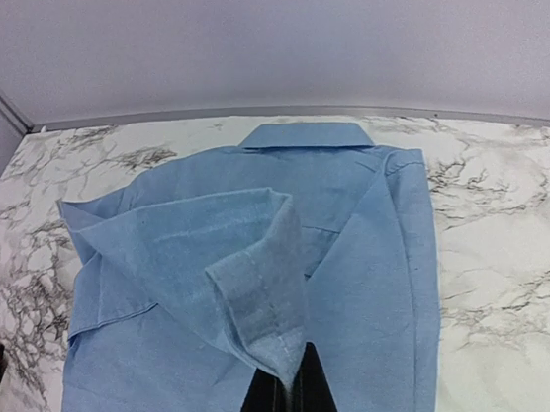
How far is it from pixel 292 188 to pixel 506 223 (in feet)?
0.740

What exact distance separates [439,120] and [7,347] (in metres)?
0.628

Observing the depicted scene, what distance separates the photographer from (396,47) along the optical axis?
1.083 feet

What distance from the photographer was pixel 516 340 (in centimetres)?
22.9

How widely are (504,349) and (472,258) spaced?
9.0 cm

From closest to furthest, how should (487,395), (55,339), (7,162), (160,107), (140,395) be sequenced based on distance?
(487,395), (140,395), (55,339), (160,107), (7,162)

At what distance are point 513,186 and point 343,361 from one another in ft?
0.821

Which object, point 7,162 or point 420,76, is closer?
point 420,76

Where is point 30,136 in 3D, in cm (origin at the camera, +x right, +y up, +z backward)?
(-51.3, 14.0, -57.6)

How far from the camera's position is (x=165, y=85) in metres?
0.453

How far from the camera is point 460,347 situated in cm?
24.2

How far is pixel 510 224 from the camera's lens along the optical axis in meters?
0.283

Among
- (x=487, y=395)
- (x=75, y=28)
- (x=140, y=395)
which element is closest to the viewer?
(x=487, y=395)

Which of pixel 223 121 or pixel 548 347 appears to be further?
pixel 223 121

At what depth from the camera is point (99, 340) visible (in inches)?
12.30

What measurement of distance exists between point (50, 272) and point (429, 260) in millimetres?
445

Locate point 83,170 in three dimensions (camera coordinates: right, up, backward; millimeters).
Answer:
(-294, 52, -466)

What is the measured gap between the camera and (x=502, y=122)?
345 mm

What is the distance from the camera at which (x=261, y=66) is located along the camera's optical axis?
0.395 meters

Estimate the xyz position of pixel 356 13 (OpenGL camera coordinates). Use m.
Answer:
(0.085, 0.198, -0.306)

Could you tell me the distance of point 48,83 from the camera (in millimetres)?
489

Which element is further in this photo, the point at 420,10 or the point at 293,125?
the point at 293,125

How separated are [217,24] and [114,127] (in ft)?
0.858
